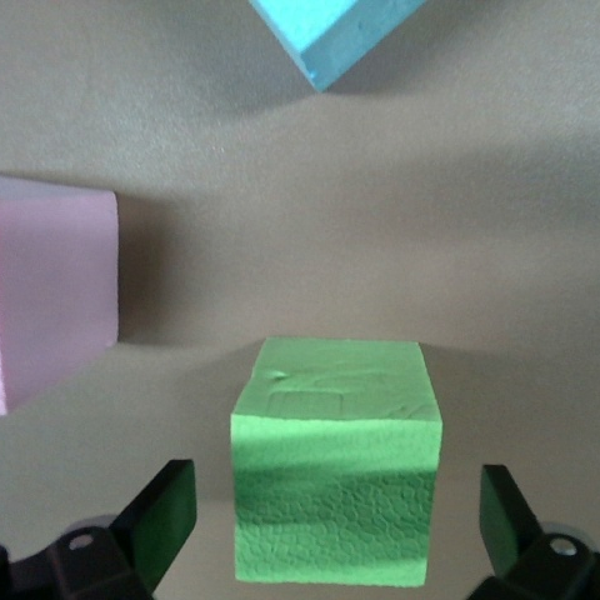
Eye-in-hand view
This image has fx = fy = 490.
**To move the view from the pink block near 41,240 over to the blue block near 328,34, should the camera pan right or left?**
right

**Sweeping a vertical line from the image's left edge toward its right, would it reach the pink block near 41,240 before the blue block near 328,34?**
yes

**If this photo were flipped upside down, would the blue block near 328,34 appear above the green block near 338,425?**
no

